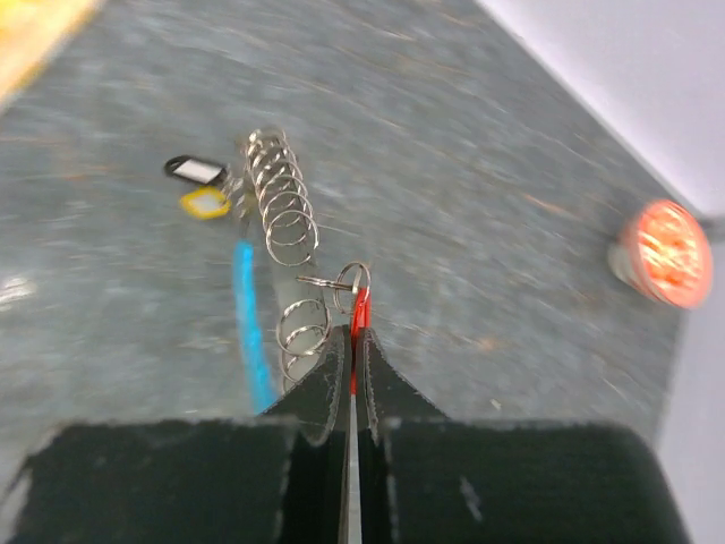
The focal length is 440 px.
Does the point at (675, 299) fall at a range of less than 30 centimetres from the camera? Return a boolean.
false
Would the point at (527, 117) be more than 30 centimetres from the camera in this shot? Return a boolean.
true
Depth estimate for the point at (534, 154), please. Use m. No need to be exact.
Depth: 0.49 metres.
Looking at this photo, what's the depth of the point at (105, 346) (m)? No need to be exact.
About 0.29 metres.
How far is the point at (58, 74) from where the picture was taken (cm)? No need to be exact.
Depth: 30 centimetres.
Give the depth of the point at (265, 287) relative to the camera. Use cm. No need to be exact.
It's 34 centimetres away.
